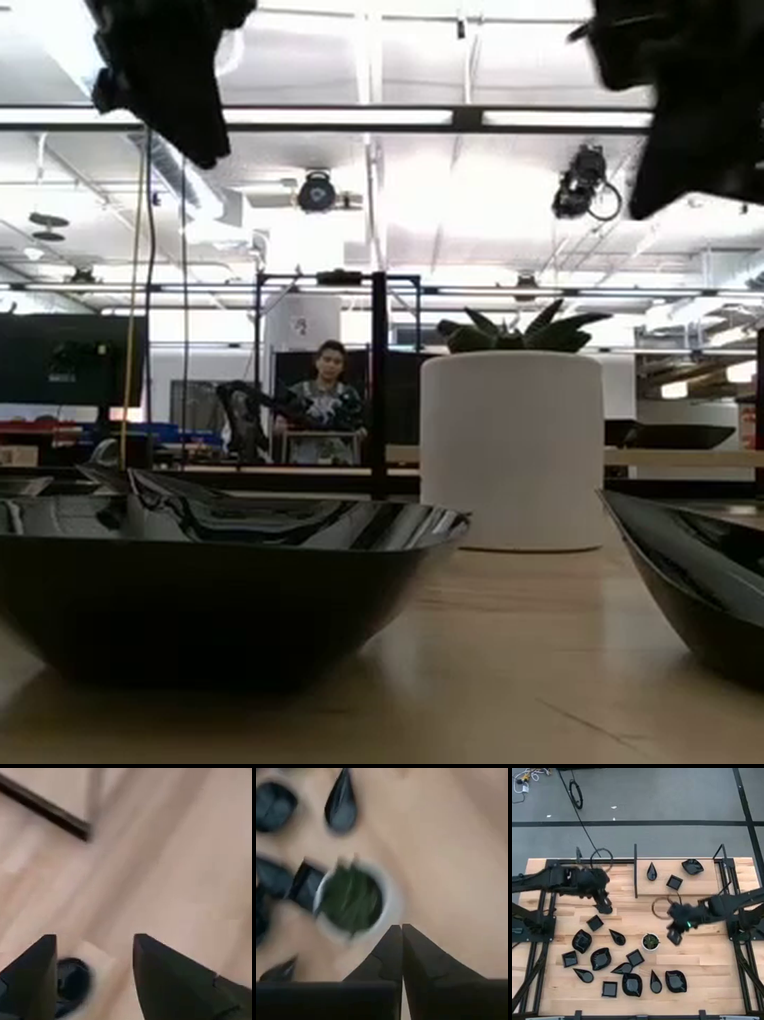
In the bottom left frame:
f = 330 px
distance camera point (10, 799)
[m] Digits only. 0.366
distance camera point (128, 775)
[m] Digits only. 0.389
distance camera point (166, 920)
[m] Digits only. 0.356
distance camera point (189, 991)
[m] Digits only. 0.072
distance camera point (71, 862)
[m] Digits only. 0.357
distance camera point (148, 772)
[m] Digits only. 0.393
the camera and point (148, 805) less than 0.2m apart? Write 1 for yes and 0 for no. 0
